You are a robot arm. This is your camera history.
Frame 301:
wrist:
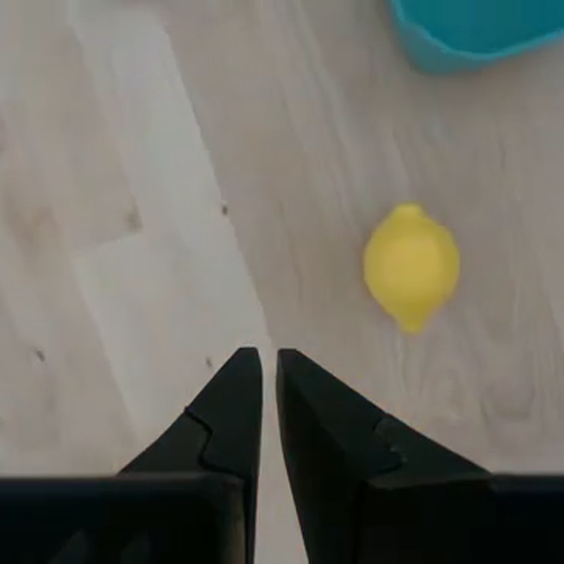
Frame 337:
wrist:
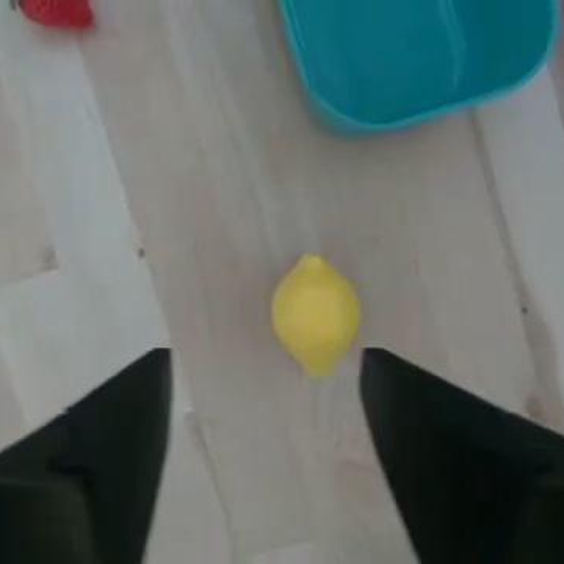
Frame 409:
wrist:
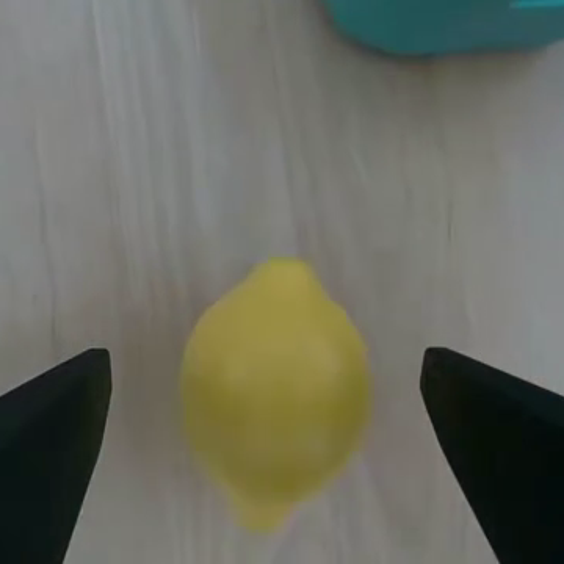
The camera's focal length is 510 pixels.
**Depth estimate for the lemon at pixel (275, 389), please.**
Roughly 10.0 centimeters from the viewpoint.

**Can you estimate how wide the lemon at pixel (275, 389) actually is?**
roughly 4.5 centimeters

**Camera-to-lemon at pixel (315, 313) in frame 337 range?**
Roughly 23.6 centimeters from the viewpoint.

